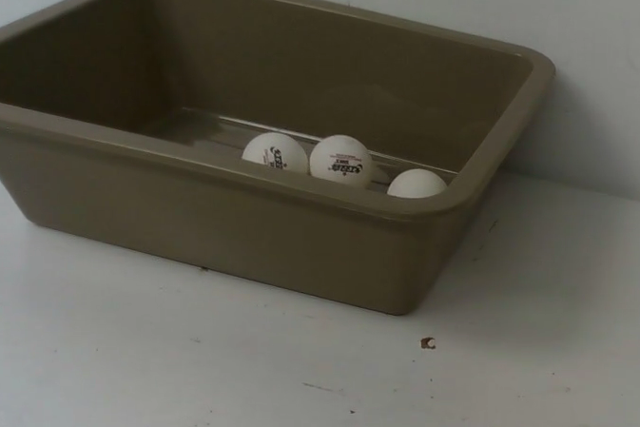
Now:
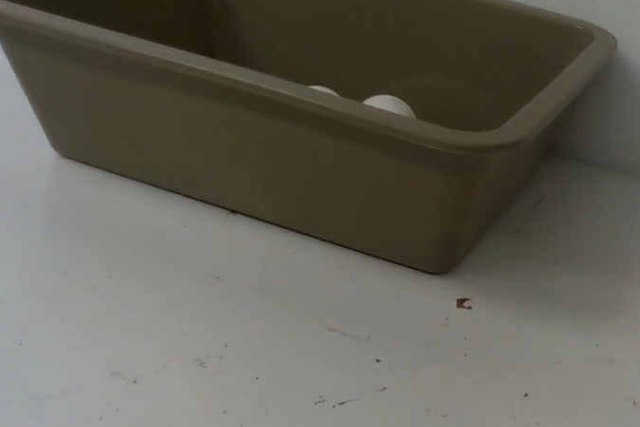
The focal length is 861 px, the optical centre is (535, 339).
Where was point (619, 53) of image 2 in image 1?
[559, 77]
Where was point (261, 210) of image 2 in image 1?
[231, 267]
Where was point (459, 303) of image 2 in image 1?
[424, 343]
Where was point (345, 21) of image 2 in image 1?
[294, 57]
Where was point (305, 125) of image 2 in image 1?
[265, 198]
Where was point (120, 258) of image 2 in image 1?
[104, 329]
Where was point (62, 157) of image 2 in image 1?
[36, 225]
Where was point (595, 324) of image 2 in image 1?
[551, 353]
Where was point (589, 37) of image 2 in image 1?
[528, 66]
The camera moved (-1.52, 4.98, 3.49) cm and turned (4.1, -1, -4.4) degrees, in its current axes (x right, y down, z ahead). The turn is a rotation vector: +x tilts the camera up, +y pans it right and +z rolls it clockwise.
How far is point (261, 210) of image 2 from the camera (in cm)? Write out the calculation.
In image 1: (231, 267)
Lens distortion: small
Corrected for the turn = (231, 267) rotated by (-4.1, 1, 4.4) degrees = (253, 307)
Disparity in y = 307 - 210 = 97 px
Pixels from centre = 307 - 339 = -32 px
Depth = (focal length * move down - pixels from centre * move ahead) / disparity = (861 * 4.98 - (-32) * 3.49) / 97 = (4287.78 - (-111.68)) / 97 = 4399.46 / 97 = 45.4 cm
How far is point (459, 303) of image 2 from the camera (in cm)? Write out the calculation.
In image 1: (424, 343)
Lens distortion: small
Corrected for the turn = (424, 343) rotated by (-4.1, 1, 4.4) degrees = (437, 397)
Disparity in y = 397 - 303 = 94 px
Pixels from centre = 397 - 339 = 58 px
Depth = (focal length * move down - pixels from centre * move ahead) / disparity = (861 * 4.98 - 58 * 3.49) / 94 = (4287.78 - 202.42) / 94 = 4085.36 / 94 = 43.5 cm
